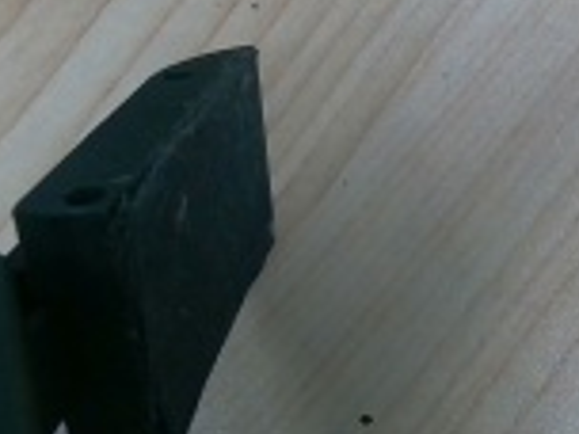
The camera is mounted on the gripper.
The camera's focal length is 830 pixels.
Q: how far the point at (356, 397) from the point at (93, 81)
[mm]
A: 56 millimetres
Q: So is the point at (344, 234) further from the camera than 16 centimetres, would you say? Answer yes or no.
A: no
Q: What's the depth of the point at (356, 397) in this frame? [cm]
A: 9.8 centimetres
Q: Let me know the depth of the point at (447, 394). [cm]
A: 9.6 centimetres
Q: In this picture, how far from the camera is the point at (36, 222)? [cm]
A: 7.0 centimetres
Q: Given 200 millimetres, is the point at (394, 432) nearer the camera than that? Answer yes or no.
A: yes
